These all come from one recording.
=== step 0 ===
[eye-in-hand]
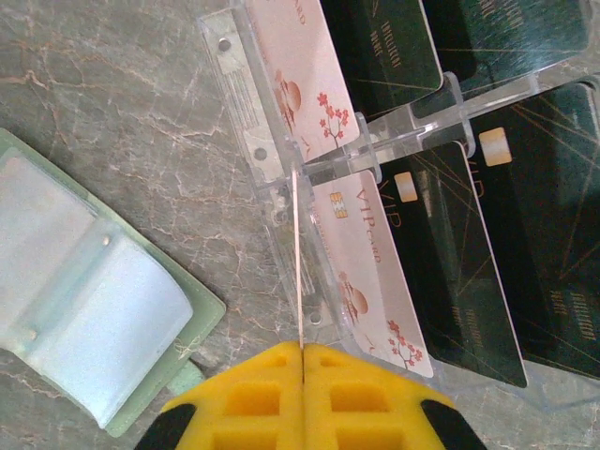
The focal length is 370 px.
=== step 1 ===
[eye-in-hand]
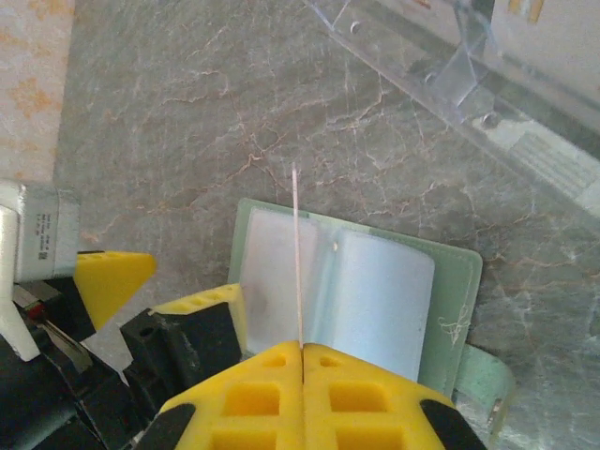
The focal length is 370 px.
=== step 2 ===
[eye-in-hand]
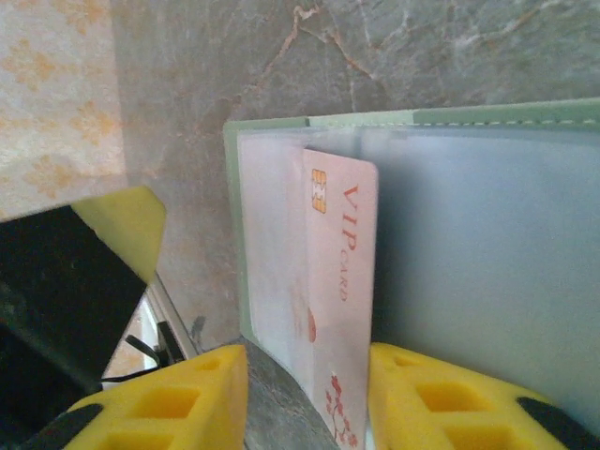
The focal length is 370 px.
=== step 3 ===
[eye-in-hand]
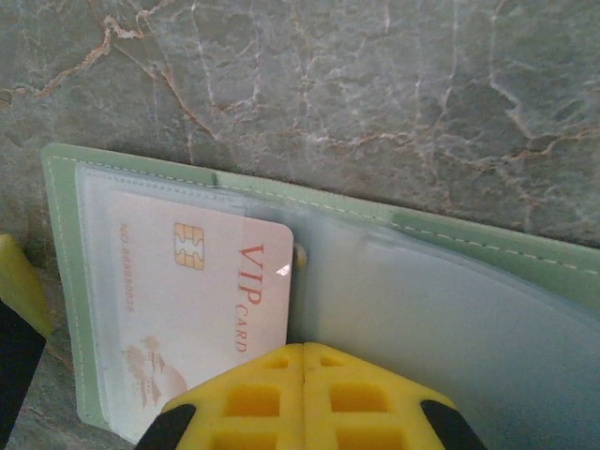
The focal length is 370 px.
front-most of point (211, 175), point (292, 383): point (292, 383)
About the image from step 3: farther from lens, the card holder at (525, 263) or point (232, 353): point (232, 353)
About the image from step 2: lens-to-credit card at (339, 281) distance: 3.9 inches
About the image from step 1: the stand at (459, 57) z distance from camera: 6.8 inches
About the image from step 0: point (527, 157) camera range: 4.1 inches
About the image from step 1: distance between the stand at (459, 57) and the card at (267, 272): 6.4 inches
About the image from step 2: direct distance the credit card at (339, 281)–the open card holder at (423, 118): 1.8 inches
